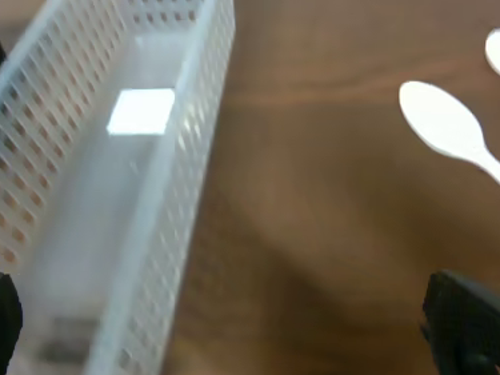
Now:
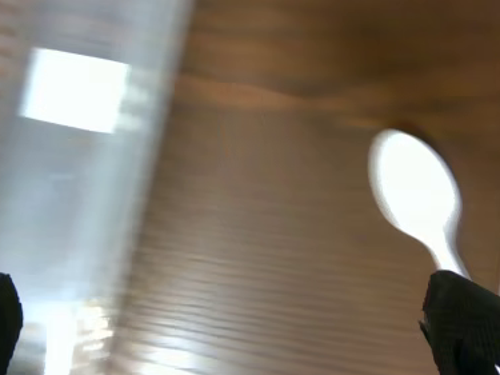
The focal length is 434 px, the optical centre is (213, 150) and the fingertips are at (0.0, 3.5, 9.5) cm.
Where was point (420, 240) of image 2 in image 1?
[465, 159]
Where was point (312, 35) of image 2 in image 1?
[327, 56]
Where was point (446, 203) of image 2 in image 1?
[474, 129]
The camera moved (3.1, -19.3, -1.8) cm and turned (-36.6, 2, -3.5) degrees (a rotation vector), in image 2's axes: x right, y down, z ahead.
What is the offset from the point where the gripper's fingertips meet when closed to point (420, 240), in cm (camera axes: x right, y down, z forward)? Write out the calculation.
Match in image 1: (465, 159)
Lens distortion: small
Without the rotation = (465, 159) rotated by (36.6, -2, 3.5) degrees = (503, -134)
Shift in y = -134 - 240 = -374 px
Pixels from centre = -134 - 150 = -284 px
Depth = (focal length × move down - pixels from centre × move ahead) / shift = (434 × (-19.3) - (-284) × (-1.8)) / (-374) = (-8376.2 - 511.2) / (-374) = -8887.4 / (-374) = 23.8 cm
Right of the camera = (x - centre x) × depth / focal length = (420 - 213) × 23.8 / 434 = 11.4 cm
Down from the camera = (y - centre y) × depth / focal length = (240 - 150) × 23.8 / 434 = 4.9 cm
From the fingertips = (right, down, depth) - fingertips = (11.4, 4.9, 23.8) - (0.0, 3.5, 9.5) = (11.4, 1.4, 14.3) cm
Would the fingertips close on that exact spot? no
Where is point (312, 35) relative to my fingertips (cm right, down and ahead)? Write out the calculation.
Match in image 1: (327, 56)
Lens distortion: small
Without the rotation = (327, 56) rotated by (36.6, -2, 3.5) degrees = (379, -329)
Shift in y = -329 - 35 = -364 px
Pixels from centre = -329 - 150 = -479 px
Depth = (focal length × move down - pixels from centre × move ahead) / shift = (434 × (-19.3) - (-479) × (-1.8)) / (-364) = (-8376.2 - 862.2) / (-364) = -9238.4 / (-364) = 25.4 cm
Right of the camera = (x - centre x) × depth / focal length = (312 - 213) × 25.4 / 434 = 5.8 cm
Down from the camera = (y - centre y) × depth / focal length = (35 - 150) × 25.4 / 434 = -6.7 cm
From the fingertips = (right, down, depth) - fingertips = (5.8, -6.7, 25.4) - (0.0, 3.5, 9.5) = (5.8, -10.2, 15.9) cm
Would the fingertips close on that exact spot? no
